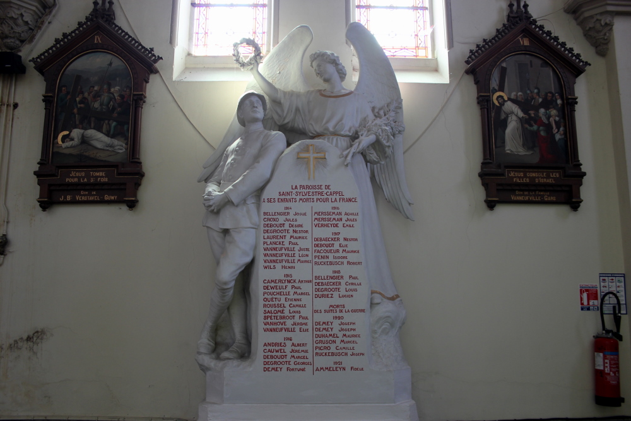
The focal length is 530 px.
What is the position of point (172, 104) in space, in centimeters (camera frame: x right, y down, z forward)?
(-139, -103, 515)

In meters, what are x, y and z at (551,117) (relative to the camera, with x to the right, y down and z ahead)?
(2.30, -0.91, 5.16)

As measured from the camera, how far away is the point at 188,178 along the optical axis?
498 centimetres

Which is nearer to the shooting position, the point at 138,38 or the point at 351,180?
the point at 351,180

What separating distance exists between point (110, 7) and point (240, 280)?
3.15 m

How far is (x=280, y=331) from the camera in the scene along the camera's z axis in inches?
144

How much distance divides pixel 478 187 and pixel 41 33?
4568 mm

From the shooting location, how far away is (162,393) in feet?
15.1

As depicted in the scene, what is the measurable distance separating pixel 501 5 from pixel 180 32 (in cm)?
334

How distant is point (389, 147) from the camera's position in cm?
427

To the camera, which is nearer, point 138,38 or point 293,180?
point 293,180

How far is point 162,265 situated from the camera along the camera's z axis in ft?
15.8

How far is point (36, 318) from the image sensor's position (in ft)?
15.4

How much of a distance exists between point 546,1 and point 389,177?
8.52ft

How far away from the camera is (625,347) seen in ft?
15.5

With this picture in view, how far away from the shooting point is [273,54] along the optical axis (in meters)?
5.00

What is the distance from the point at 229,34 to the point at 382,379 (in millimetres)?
3944

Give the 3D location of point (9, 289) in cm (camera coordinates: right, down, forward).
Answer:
(-275, 71, 475)

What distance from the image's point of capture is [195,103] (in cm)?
516

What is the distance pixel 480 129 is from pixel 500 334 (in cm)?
194

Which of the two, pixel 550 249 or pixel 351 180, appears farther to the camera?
pixel 550 249
